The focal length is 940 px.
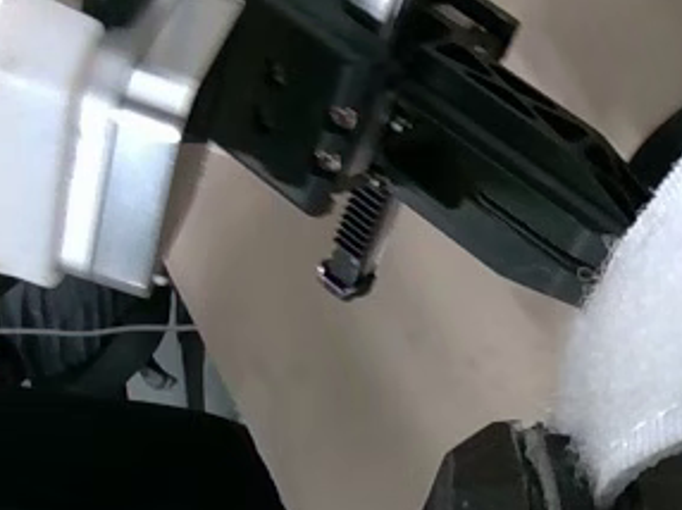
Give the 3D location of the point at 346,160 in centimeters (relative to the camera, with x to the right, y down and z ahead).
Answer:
(0.2, -1.8, 18.7)

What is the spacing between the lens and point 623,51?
244 millimetres

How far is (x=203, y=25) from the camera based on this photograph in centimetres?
15.6

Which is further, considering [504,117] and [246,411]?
[246,411]

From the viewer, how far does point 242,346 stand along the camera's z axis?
34.9cm

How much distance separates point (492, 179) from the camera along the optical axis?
0.183 meters

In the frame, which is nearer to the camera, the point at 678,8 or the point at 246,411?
the point at 678,8

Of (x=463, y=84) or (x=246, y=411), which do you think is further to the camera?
(x=246, y=411)

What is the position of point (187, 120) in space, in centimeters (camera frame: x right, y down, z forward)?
(-2.2, -2.0, 14.8)

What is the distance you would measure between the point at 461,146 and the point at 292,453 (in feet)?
0.539

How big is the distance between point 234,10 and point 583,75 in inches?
4.81

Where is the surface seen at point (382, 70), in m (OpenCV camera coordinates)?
(0.008, -0.034, 0.179)

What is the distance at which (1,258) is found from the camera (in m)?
0.155

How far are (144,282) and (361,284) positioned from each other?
0.089 m

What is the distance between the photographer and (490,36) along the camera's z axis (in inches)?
8.01

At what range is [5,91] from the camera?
140mm

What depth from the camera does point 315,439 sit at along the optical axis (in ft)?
1.014

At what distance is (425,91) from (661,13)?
89mm

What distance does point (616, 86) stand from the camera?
24.4cm

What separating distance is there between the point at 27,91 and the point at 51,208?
1.9 centimetres

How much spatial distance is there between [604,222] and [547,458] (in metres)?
0.105
